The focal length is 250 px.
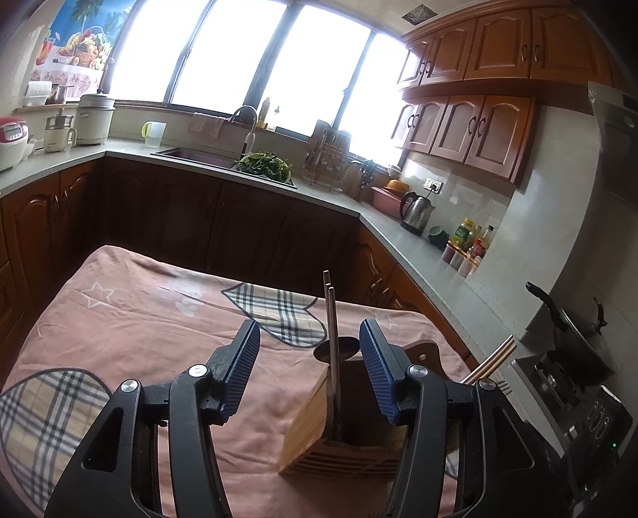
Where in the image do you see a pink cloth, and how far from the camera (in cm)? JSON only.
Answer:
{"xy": [151, 331], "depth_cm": 28.6}

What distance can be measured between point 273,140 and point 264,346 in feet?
4.87

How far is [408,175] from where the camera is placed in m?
1.80

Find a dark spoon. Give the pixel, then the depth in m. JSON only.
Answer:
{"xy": [347, 348], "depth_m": 0.164}

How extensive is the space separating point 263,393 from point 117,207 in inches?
51.64

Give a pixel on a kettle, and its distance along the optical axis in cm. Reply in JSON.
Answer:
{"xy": [417, 209], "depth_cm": 131.8}

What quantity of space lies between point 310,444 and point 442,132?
143.7 cm

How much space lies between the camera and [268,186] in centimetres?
111.8

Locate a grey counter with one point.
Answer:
[414,255]

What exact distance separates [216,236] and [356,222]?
0.73 m

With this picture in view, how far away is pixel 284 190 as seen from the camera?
1144mm

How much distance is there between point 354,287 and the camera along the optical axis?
1.15 meters

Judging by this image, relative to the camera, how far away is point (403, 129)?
1.44 metres

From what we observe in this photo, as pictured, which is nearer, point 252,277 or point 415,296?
point 415,296

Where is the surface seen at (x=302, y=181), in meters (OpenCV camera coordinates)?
(-0.032, -0.518, 1.532)

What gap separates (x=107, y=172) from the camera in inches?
36.06

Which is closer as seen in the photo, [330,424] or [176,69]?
[330,424]

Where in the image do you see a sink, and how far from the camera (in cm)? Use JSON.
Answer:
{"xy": [199, 154], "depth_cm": 134.5}

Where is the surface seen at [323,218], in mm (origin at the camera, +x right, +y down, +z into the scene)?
(86, -216, 1242)

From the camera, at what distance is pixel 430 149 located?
1148 millimetres

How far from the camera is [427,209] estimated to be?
1300 mm

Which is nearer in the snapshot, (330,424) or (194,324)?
(330,424)

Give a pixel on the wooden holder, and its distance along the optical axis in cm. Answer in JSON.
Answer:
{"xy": [319, 434], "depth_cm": 14.0}
